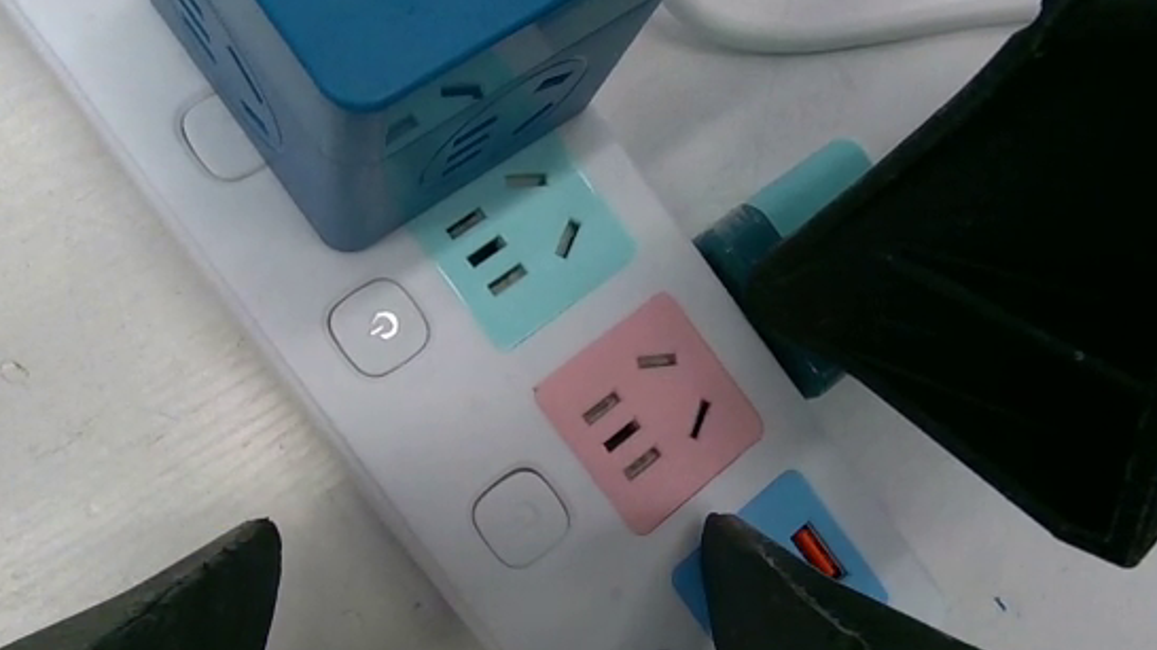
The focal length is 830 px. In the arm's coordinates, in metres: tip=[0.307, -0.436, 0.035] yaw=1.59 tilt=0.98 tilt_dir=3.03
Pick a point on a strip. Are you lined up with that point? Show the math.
Strip: at (450, 422)
Spot straight below the gripper: (491, 532)
Error right in the image ≈ -0.009 m
Error up in the image ≈ 0.018 m
Image right, in the arm's axes = (cos(yaw), sin(yaw)) = (cos(1.59), sin(1.59)) = (-0.019, 1.000)
Image up, in the arm's axes = (-sin(yaw), cos(yaw)) = (-1.000, -0.019)
Move = error right * image right + error up * image up = -0.009 * (-0.019, 1.000) + 0.018 * (-1.000, -0.019) = (-0.018, -0.009) m
Target = tip + move = (0.307, -0.436) + (-0.018, -0.009) = (0.289, -0.445) m
Distance to move = sqrt((-0.018)^2 + (-0.009)^2) = 0.02012 m
Lined up (within 0.02 m)? 0.02012 >= 0.02, so no
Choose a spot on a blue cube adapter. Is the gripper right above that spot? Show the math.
Blue cube adapter: at (418, 30)
Spot straight below the gripper: (491, 532)
Error right in the image ≈ -0.019 m
Error up in the image ≈ 0.055 m
Image right, in the arm's axes = (cos(yaw), sin(yaw)) = (cos(1.59), sin(1.59)) = (-0.019, 1.000)
Image up, in the arm's axes = (-sin(yaw), cos(yaw)) = (-1.000, -0.019)
Move = error right * image right + error up * image up = -0.019 * (-0.019, 1.000) + 0.055 * (-1.000, -0.019) = (-0.055, -0.020) m
Target = tip + move = (0.307, -0.436) + (-0.055, -0.020) = (0.252, -0.456) m
Distance to move = sqrt((-0.055)^2 + (-0.020)^2) = 0.059 m
Lined up (within 0.02 m)? 0.059 >= 0.02, so no
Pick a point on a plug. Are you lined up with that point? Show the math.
Plug: at (746, 238)
Spot straight below the gripper: (491, 532)
Error right in the image ≈ 0.049 m
Error up in the image ≈ 0.056 m
Image right, in the arm's axes = (cos(yaw), sin(yaw)) = (cos(1.59), sin(1.59)) = (-0.019, 1.000)
Image up, in the arm's axes = (-sin(yaw), cos(yaw)) = (-1.000, -0.019)
Move = error right * image right + error up * image up = 0.049 * (-0.019, 1.000) + 0.056 * (-1.000, -0.019) = (-0.057, 0.048) m
Target = tip + move = (0.307, -0.436) + (-0.057, 0.048) = (0.250, -0.388) m
Distance to move = sqrt((-0.057)^2 + 0.048^2) = 0.075 m
Lined up (within 0.02 m)? 0.075 >= 0.02, so no
